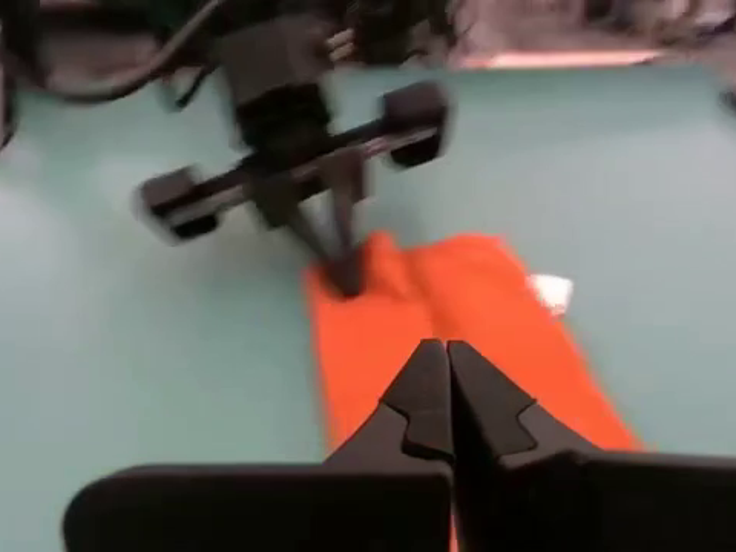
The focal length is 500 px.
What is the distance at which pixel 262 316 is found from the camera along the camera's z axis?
0.308 m

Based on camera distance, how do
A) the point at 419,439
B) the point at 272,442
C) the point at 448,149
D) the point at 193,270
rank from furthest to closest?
the point at 448,149, the point at 193,270, the point at 272,442, the point at 419,439

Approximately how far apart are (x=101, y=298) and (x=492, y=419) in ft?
1.049

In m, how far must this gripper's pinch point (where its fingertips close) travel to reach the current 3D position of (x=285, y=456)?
0.145

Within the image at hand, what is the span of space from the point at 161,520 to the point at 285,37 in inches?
11.21

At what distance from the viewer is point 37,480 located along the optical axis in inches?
8.76

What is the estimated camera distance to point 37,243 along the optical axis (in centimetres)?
37.9

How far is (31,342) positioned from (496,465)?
316 mm

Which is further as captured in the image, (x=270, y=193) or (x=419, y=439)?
(x=270, y=193)

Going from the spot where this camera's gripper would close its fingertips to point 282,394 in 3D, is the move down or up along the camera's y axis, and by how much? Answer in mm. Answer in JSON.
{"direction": "down", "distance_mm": 43}

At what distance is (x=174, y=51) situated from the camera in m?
0.278

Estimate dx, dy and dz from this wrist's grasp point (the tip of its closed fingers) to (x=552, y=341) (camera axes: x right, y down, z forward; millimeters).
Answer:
(88, 17, 161)

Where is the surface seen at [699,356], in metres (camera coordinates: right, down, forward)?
(0.189, 0.046, 0.274)

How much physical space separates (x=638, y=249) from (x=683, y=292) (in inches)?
1.97

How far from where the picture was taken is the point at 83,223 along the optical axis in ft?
1.320

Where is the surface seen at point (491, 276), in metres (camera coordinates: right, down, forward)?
(0.079, 0.001, 0.315)

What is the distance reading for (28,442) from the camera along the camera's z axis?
0.239m

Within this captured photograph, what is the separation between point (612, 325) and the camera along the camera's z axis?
0.970ft

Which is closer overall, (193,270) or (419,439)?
(419,439)

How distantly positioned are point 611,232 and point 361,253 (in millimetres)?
202

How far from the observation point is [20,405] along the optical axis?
0.257 m

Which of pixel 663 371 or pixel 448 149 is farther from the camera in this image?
pixel 448 149

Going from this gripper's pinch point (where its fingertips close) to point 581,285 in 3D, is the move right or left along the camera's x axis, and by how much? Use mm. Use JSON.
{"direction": "right", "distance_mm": 129}

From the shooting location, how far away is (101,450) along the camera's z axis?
0.234m

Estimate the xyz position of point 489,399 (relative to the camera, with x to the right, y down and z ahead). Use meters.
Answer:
(0.018, 0.019, 0.074)

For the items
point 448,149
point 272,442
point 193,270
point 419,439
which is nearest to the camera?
point 419,439

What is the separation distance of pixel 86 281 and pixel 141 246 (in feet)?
0.158
